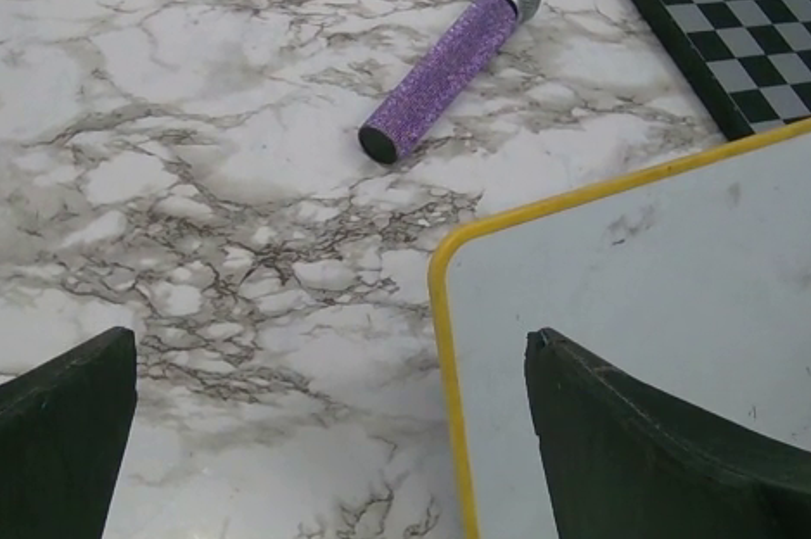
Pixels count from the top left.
> From the wrist camera view, how far is the whiteboard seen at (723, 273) from the fingertips? A rough figure will do. Tell me briefly.
Distance is 26 cm.
